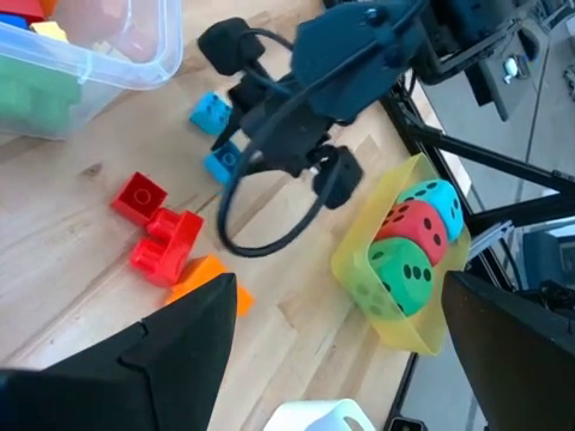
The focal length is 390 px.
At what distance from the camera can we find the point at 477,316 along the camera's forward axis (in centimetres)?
8.6

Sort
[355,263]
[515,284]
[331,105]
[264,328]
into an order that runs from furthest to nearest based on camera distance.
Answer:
[515,284]
[355,263]
[264,328]
[331,105]

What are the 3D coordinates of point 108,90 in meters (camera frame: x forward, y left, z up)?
(0.243, 0.109, 0.077)

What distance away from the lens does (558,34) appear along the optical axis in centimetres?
470.0

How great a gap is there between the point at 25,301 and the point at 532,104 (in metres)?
5.477

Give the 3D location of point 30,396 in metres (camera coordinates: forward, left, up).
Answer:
(0.039, 0.025, -0.018)

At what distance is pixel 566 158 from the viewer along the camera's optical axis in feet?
16.399

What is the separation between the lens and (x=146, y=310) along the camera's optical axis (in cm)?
33.2

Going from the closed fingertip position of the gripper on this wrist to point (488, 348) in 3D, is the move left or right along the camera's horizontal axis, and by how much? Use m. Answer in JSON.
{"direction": "right", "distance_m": 0.028}

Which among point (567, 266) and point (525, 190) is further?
point (525, 190)

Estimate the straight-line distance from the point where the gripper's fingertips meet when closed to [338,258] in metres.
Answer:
0.382

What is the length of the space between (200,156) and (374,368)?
347 mm

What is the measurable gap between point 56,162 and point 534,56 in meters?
1.512

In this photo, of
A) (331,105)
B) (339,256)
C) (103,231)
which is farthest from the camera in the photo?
(339,256)

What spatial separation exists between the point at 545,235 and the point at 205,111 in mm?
2598

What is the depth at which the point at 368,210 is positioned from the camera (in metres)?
0.550

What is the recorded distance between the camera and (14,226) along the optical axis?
0.286 metres

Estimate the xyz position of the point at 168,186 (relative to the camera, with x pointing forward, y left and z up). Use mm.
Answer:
(372, 112, 28)

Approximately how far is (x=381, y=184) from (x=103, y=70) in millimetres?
461

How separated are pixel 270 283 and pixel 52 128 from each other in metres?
0.245

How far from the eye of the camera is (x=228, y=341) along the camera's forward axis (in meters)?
0.098

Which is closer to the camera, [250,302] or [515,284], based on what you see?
[250,302]

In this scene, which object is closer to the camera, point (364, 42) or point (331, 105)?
point (364, 42)

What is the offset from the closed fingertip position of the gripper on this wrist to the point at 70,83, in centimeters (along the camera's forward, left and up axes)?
(12.8, 14.5, 9.9)

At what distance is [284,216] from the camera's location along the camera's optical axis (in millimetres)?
462

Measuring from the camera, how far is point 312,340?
44.4 centimetres

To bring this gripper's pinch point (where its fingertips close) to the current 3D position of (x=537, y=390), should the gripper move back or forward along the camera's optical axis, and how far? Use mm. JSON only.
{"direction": "back", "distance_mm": 41}
